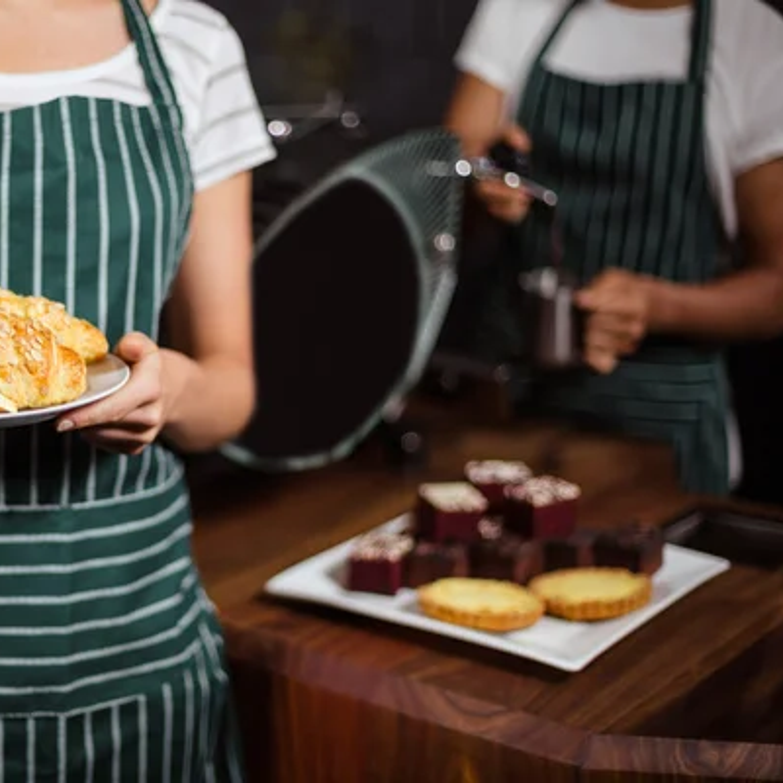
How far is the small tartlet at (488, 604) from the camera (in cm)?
129.3
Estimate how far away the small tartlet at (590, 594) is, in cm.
131.2
